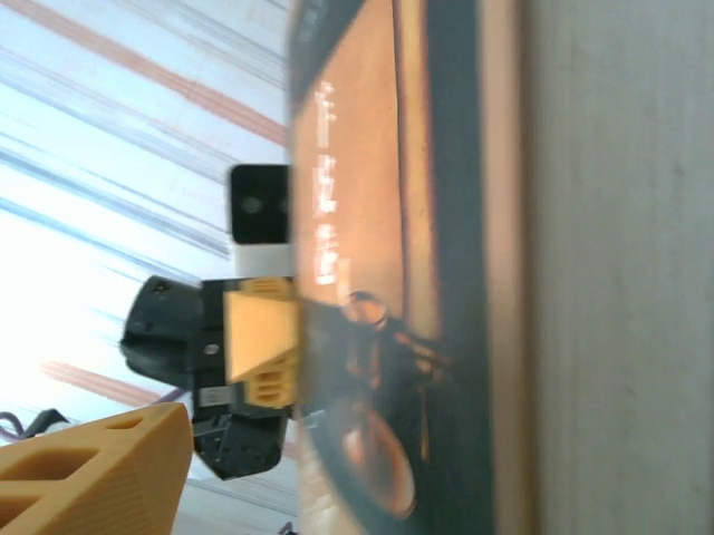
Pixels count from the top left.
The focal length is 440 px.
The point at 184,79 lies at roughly 702 millimetres from the camera.
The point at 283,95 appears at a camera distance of 733 millimetres.
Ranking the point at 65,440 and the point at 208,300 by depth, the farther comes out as the point at 208,300.
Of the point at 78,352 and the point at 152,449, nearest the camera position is the point at 152,449.
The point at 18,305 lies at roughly 720 millimetres from the camera.
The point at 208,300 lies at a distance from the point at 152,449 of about 145 millimetres.
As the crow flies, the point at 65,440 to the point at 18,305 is 821 millimetres.
